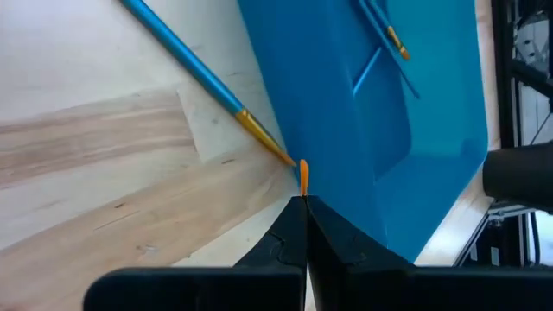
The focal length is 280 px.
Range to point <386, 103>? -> 10.5 inches
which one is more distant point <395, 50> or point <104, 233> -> Point <395, 50>
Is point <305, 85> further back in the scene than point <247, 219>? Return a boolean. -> False
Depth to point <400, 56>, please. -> 10.8 inches
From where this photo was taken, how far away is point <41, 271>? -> 4.5 inches
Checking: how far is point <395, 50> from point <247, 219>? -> 8.6 inches
